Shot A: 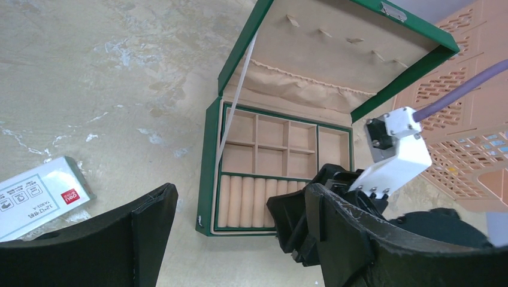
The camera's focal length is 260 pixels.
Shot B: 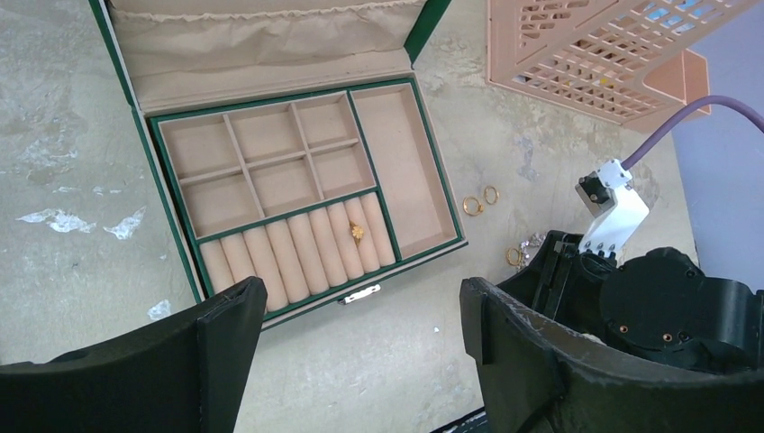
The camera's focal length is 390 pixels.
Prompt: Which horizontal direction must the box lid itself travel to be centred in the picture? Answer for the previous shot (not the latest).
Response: left

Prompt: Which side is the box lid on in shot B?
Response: left

